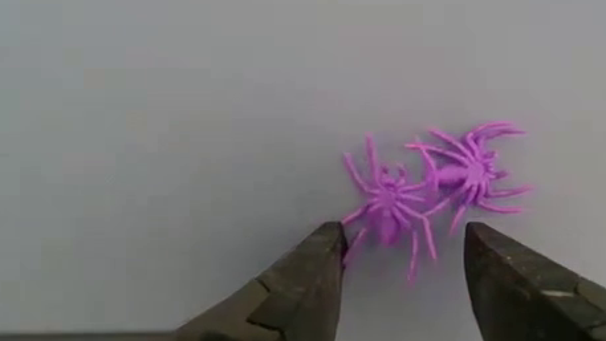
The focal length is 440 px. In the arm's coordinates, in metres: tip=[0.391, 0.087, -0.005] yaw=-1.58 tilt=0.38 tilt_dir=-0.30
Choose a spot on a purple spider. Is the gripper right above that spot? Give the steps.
Purple spider: pixel (387, 214)
Spot straight below the gripper: (402, 252)
Error right in the picture ≈ -0.004 m
Error up in the picture ≈ 0.010 m
Picture right, in the arm's axes = (cos(yaw), sin(yaw)) = (cos(-1.58), sin(-1.58)) = (-0.009, -1.000)
Picture up, in the arm's axes = (-sin(yaw), cos(yaw)) = (1.000, -0.009)
Move = error right * picture right + error up * picture up = -0.004 * (-0.009, -1.000) + 0.010 * (1.000, -0.009) = (0.010, 0.004) m
Goal = tip + move = (0.391, 0.087) + (0.010, 0.004) = (0.401, 0.091) m
Distance to move = sqrt(0.010^2 + 0.004^2) = 0.011 m
Lined up (within 0.02 m)? 0.011 < 0.02, so yes
